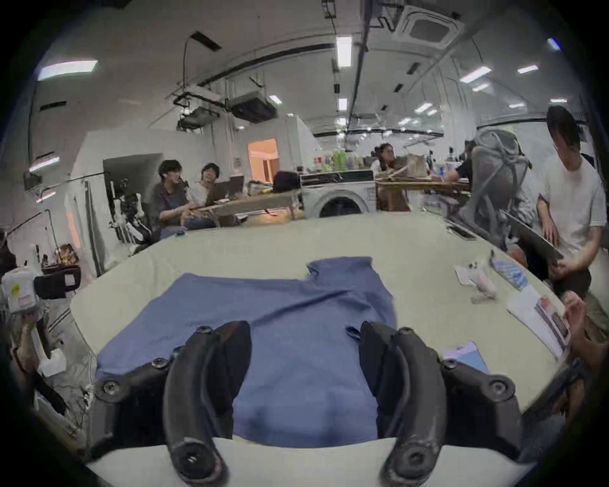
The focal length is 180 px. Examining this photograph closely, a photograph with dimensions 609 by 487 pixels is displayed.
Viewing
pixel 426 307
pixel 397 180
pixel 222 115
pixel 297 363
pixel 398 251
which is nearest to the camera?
pixel 297 363

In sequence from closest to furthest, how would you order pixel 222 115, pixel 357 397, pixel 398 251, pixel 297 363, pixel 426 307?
pixel 357 397
pixel 297 363
pixel 426 307
pixel 398 251
pixel 222 115

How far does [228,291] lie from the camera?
45.0 cm

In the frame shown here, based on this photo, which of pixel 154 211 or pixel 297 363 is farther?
pixel 154 211

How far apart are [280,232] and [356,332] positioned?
73.5 centimetres

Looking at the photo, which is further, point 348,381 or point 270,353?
point 270,353

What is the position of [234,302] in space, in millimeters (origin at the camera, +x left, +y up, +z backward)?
(169, -142, -402)

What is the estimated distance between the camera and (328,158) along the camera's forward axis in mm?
1588

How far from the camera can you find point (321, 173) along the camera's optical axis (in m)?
1.33

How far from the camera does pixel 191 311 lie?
37.5 cm

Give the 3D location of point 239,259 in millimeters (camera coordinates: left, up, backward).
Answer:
(249, -60, -660)

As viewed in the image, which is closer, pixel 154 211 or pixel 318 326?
pixel 318 326

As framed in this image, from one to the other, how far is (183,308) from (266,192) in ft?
4.06

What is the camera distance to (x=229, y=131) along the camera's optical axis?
522.4 centimetres

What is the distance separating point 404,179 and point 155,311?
164.1cm

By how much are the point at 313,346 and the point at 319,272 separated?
22.3 cm

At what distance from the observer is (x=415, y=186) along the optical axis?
1.19 m

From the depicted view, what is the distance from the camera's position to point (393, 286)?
394 mm

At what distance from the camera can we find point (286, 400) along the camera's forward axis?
0.18m

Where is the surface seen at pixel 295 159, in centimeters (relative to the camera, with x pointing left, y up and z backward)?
(32.6, 293.9, -585.5)

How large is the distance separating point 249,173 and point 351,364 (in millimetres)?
6891

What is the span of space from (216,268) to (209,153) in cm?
649.5

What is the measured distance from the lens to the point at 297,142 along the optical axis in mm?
5647
